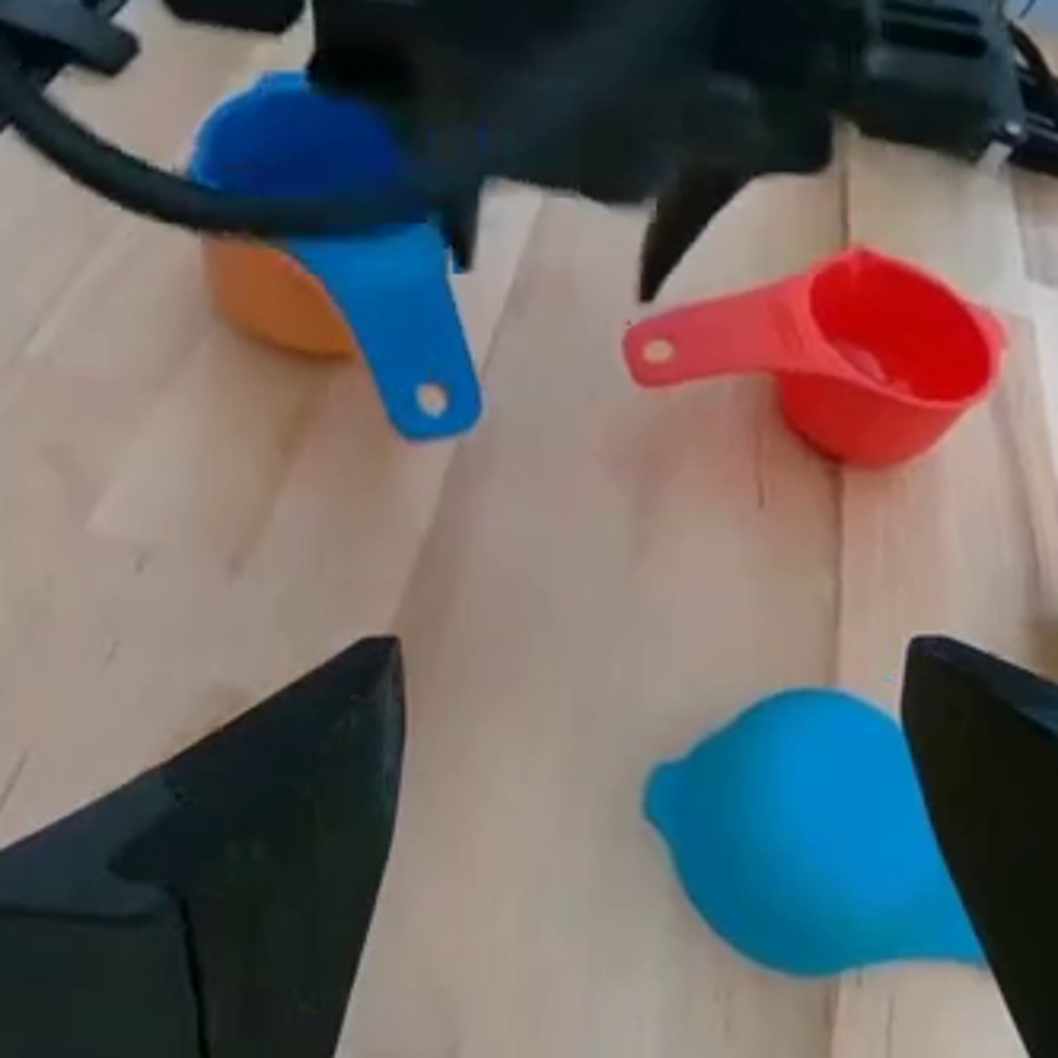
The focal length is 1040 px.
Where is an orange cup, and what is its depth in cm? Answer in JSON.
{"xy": [275, 282], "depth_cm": 32.3}
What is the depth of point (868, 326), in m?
0.41
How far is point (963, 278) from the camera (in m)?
0.48
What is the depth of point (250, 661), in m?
0.29
